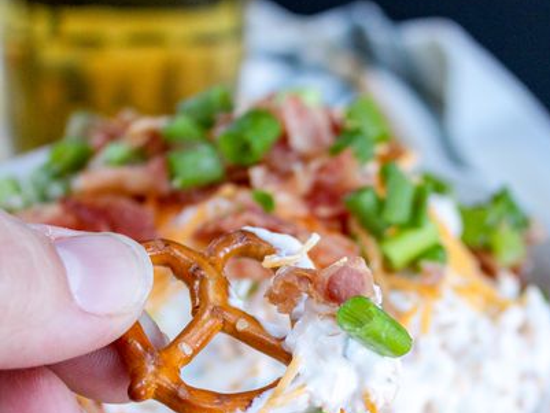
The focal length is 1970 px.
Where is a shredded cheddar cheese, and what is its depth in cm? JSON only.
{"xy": [270, 401], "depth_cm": 31.6}
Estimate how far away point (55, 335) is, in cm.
32.2
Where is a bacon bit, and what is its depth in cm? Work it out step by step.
Location: (321, 284)
Edge pixels: (266, 292), (372, 276)
Size in the image = √((372 - 266)² + (292 - 276)²) = 107 px
Actual size ≈ 1.7 cm
Distance from the camera = focal length × actual size / size in the image = 1970 × 1.7 / 107 = 31.3 cm
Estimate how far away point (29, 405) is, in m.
0.360
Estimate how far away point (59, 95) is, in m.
0.592
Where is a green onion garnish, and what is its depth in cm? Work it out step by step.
Location: (497, 227)
Edge pixels: (479, 205), (520, 260)
Size in the image = √((520 - 479)² + (260 - 205)²) = 69 px
Actual size ≈ 1.6 cm
Distance from the camera = focal length × actual size / size in the image = 1970 × 1.6 / 69 = 45.7 cm
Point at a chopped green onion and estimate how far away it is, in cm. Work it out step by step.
Location: (373, 327)
Edge pixels: (339, 306), (408, 350)
Size in the image = √((408 - 339)² + (350 - 306)²) = 82 px
Actual size ≈ 1.3 cm
Distance from the camera = focal length × actual size / size in the image = 1970 × 1.3 / 82 = 31.2 cm
